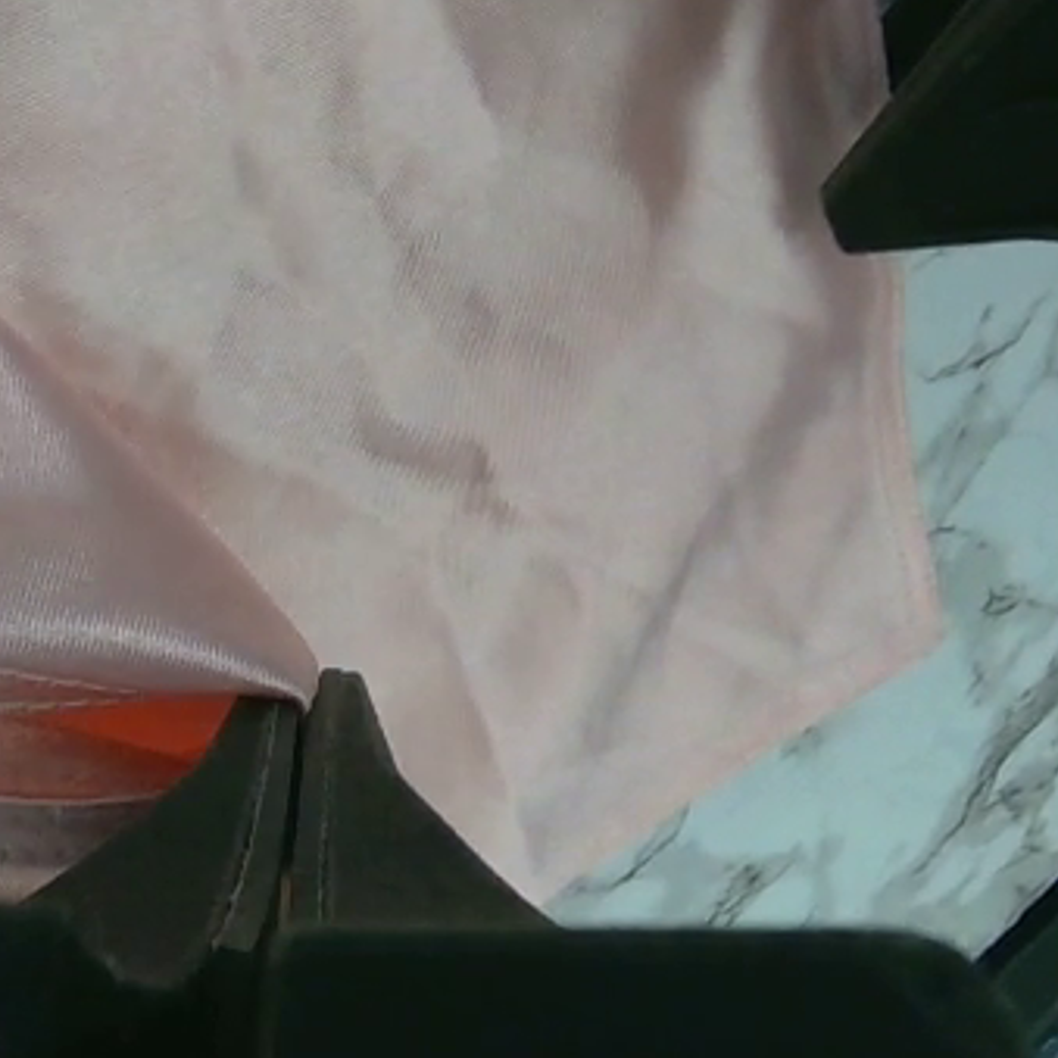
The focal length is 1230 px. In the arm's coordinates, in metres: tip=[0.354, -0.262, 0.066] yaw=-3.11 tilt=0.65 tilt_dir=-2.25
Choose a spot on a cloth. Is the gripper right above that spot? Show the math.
Cloth: pixel (14, 269)
Going straight down, the gripper lands at: (211, 584)
Gap right in the picture ≈ -0.022 m
Gap up in the picture ≈ 0.047 m
Picture right, in the arm's axes = (cos(yaw), sin(yaw)) = (cos(-3.11), sin(-3.11)) = (-1.000, -0.032)
Picture up, in the arm's axes = (-sin(yaw), cos(yaw)) = (0.032, -1.000)
Move = gap right × picture right + gap up × picture up = -0.022 × (-1.000, -0.032) + 0.047 × (0.032, -1.000) = (0.024, -0.046) m
Goal = tip + move = (0.354, -0.262) + (0.024, -0.046) = (0.378, -0.308) m
Distance to move = √(0.024² + (-0.046)²) = 0.052 m
Lined up (within 0.02 m)? 0.052 ≥ 0.02, so no
